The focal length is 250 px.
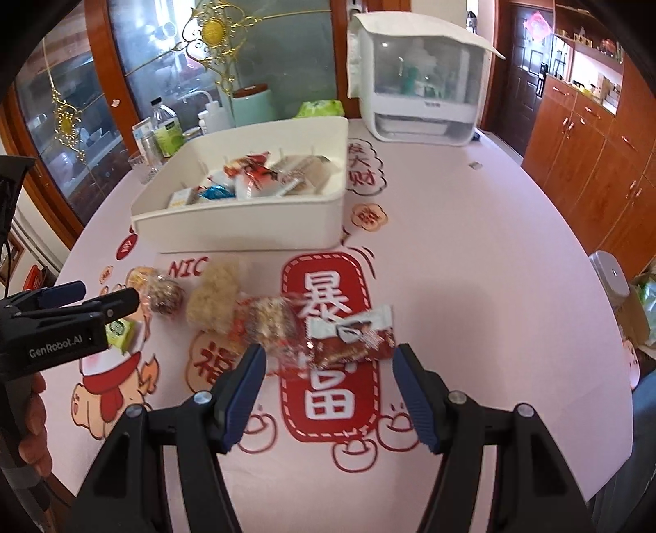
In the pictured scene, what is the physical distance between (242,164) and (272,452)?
31.9 cm

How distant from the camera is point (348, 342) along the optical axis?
0.729 feet

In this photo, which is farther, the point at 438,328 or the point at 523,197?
the point at 523,197

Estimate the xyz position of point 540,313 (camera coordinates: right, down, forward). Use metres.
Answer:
(0.268, 0.040, 0.232)

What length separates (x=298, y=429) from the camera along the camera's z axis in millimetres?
195

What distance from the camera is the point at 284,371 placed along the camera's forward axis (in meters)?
0.227

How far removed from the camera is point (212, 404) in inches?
2.88

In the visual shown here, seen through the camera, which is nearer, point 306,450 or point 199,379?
point 306,450

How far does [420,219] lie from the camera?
0.328 meters

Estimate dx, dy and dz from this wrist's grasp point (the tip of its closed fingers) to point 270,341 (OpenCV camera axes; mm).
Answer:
(-54, 17, 88)

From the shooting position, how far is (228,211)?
0.815ft

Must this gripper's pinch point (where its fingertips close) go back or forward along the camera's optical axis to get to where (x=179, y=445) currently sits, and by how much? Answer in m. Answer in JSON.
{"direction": "back", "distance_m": 0.078}

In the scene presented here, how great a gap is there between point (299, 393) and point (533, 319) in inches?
11.23

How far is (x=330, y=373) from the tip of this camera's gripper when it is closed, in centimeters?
10.6

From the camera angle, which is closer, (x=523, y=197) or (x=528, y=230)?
(x=528, y=230)

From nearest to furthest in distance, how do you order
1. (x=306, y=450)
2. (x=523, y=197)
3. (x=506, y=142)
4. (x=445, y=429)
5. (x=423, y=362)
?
(x=445, y=429)
(x=306, y=450)
(x=423, y=362)
(x=523, y=197)
(x=506, y=142)

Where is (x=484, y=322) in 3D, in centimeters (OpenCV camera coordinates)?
(17.2, 4.4, 23.8)

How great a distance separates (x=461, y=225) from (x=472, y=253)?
52 millimetres

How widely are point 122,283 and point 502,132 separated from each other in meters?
3.476

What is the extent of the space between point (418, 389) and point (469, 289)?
0.223 meters

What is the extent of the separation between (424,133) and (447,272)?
363 mm

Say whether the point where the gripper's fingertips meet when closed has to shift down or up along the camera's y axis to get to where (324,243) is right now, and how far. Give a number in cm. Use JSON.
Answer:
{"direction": "up", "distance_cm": 8.2}

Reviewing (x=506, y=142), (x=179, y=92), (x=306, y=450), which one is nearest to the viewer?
(x=306, y=450)

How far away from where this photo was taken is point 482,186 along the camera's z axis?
37.3cm

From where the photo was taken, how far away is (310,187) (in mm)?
329

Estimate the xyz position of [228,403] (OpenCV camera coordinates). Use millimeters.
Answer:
(-35, 42, 75)

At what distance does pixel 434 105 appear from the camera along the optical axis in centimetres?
36.8
